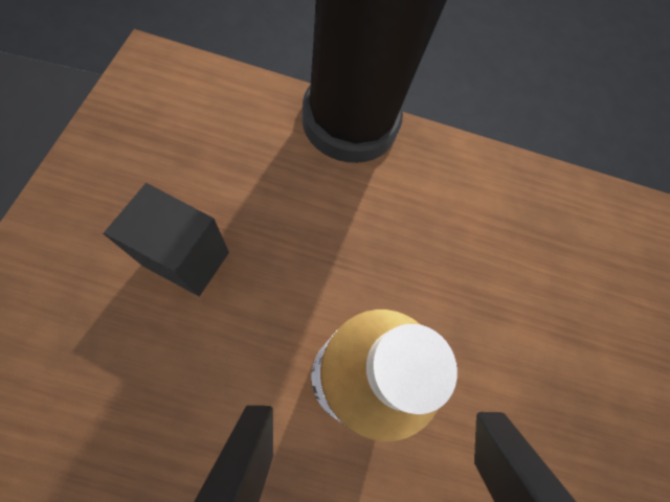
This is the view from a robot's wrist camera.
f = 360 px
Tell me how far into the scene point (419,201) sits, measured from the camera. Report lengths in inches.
Close to 12.5 in.
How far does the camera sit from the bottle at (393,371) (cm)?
About 12.6 cm.
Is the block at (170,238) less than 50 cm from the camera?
Yes
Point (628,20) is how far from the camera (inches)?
58.3 in.
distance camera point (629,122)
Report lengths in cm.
Estimated at 128.0 cm.
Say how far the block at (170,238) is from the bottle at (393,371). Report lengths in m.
They're about 0.154 m apart.
